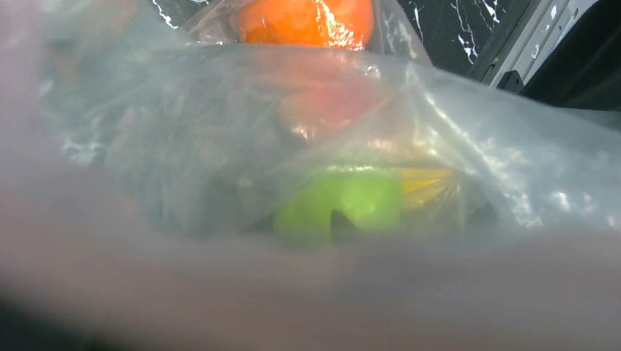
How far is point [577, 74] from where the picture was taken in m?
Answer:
0.116
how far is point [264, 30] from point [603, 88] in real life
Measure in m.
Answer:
0.151
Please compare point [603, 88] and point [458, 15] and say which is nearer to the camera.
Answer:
point [603, 88]
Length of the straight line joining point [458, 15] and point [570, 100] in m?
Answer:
0.263
